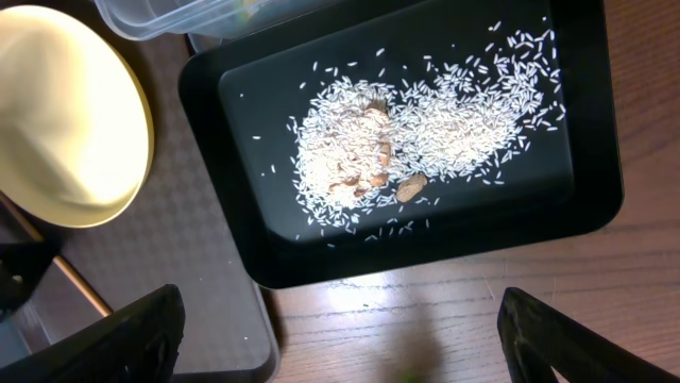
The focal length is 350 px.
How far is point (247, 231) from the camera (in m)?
0.291
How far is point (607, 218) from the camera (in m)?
0.221
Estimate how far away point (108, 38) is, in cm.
28.4
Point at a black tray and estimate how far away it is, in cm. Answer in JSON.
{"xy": [558, 200], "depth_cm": 26.0}
